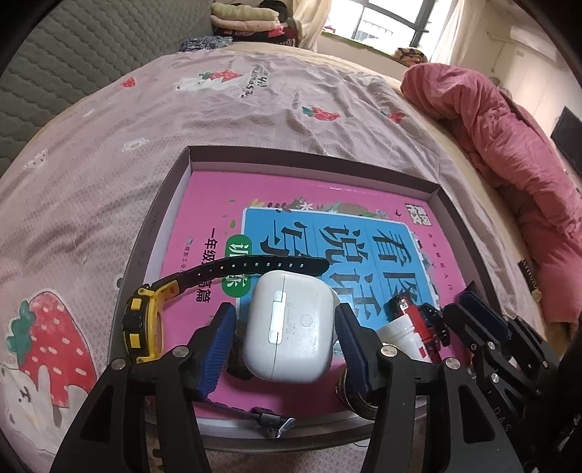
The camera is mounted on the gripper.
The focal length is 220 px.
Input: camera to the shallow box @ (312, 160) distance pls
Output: Maybe 21.3 cm.
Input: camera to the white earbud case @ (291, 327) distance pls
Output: Maybe 10.2 cm.
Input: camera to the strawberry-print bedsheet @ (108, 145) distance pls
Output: Maybe 20.6 cm.
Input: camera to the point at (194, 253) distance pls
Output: Maybe 15.6 cm.
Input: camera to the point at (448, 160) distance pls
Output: Maybe 33.9 cm.
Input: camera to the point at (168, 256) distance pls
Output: Maybe 15.0 cm.
